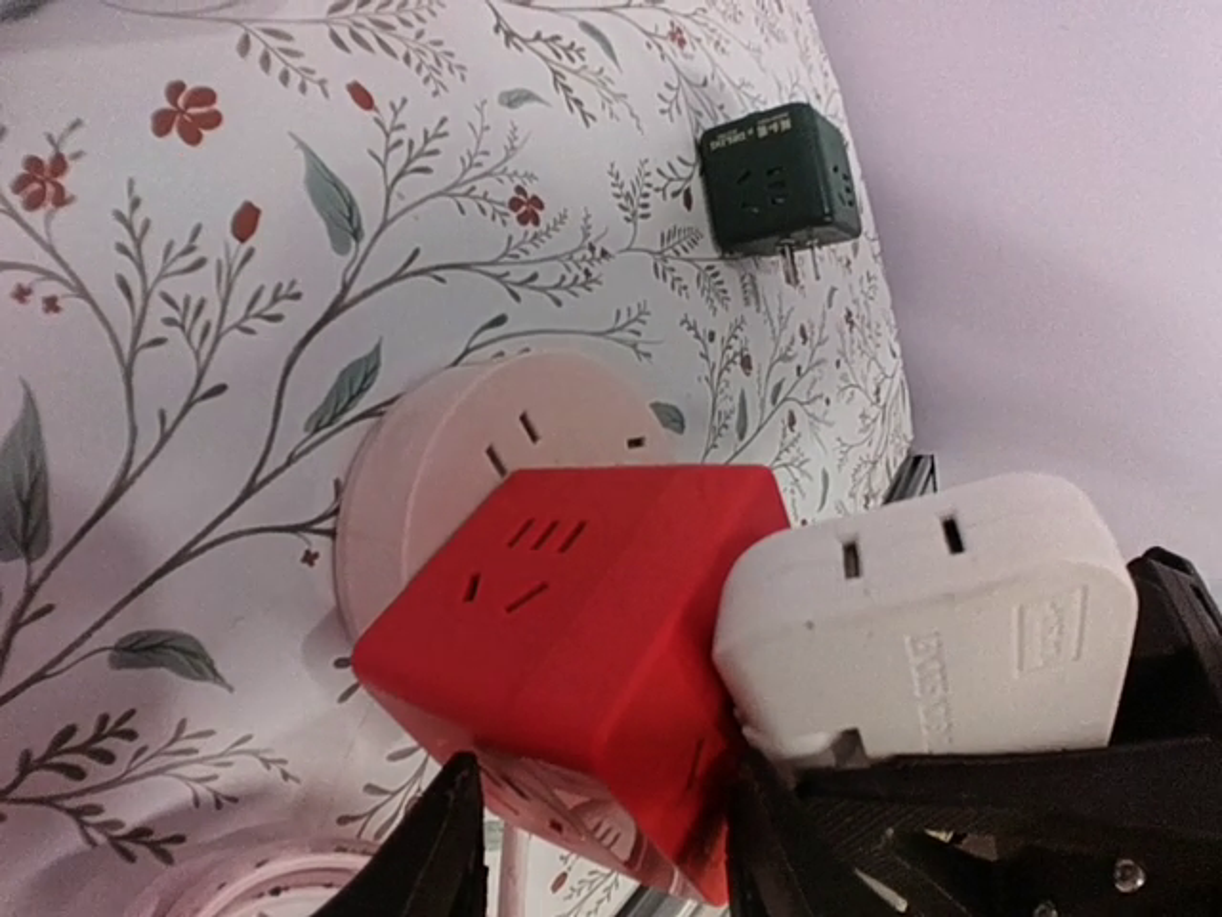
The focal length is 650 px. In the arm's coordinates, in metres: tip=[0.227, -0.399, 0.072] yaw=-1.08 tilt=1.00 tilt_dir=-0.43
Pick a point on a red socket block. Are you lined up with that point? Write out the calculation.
Red socket block: at (545, 648)
Where the gripper would land if lowered straight down: (606, 786)
Offset right in the picture ≈ -0.008 m
Offset up in the picture ≈ 0.023 m
Picture right, in the arm's axes = (cos(yaw), sin(yaw)) = (cos(-1.08), sin(-1.08)) = (0.471, -0.882)
Picture up, in the arm's axes = (-sin(yaw), cos(yaw)) = (0.882, 0.471)
Move = offset right × picture right + offset up × picture up = -0.008 × (0.471, -0.882) + 0.023 × (0.882, 0.471) = (0.017, 0.018) m
New position = tip + move = (0.227, -0.399) + (0.017, 0.018) = (0.244, -0.381) m
Distance to move = √(0.017² + 0.018²) = 0.025 m
Lined up (within 0.02 m)? 0.025 ≥ 0.02, so no
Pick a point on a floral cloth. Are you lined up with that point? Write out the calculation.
Floral cloth: at (281, 209)
Where the gripper would land if lowered straight down: (606, 786)
Offset right in the picture ≈ -0.027 m
Offset up in the picture ≈ 0.110 m
Picture right, in the arm's axes = (cos(yaw), sin(yaw)) = (cos(-1.08), sin(-1.08)) = (0.471, -0.882)
Picture up, in the arm's axes = (-sin(yaw), cos(yaw)) = (0.882, 0.471)
Move = offset right × picture right + offset up × picture up = -0.027 × (0.471, -0.882) + 0.110 × (0.882, 0.471) = (0.084, 0.076) m
New position = tip + move = (0.227, -0.399) + (0.084, 0.076) = (0.311, -0.323) m
Distance to move = √(0.084² + 0.076²) = 0.113 m
Lined up (within 0.02 m)? 0.113 ≥ 0.02, so no
